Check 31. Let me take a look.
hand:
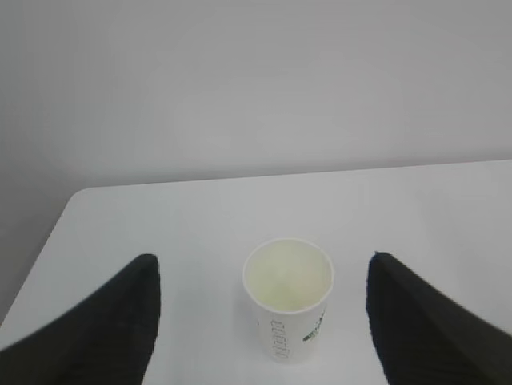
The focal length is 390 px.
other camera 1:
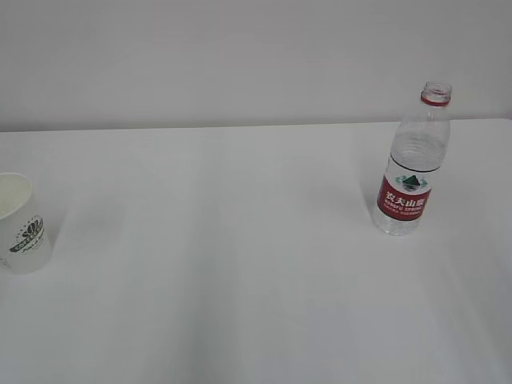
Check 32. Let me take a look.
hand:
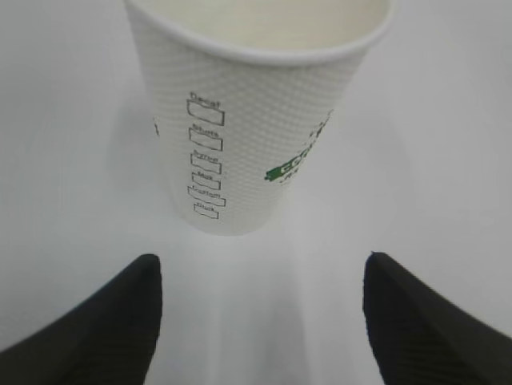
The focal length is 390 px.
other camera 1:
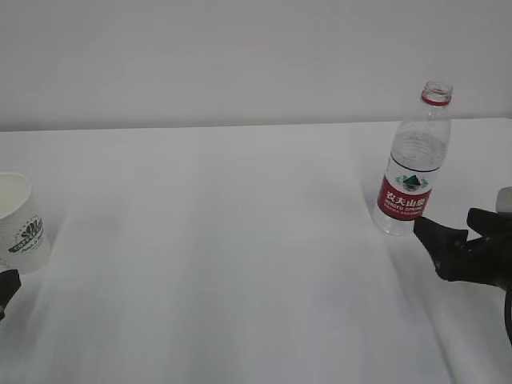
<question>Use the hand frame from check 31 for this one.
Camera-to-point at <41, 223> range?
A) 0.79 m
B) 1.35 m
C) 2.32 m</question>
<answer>A</answer>
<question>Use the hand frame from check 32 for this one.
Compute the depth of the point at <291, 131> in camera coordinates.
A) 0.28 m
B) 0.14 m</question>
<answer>B</answer>
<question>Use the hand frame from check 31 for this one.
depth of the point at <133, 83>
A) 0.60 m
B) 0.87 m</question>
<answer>A</answer>
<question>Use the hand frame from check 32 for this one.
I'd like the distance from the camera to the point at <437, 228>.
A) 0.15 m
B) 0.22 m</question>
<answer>B</answer>
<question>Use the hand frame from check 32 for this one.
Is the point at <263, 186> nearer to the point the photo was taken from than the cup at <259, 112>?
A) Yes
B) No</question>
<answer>B</answer>
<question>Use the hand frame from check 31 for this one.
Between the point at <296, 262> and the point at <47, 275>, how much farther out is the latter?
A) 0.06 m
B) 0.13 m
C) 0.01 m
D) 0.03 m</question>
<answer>B</answer>
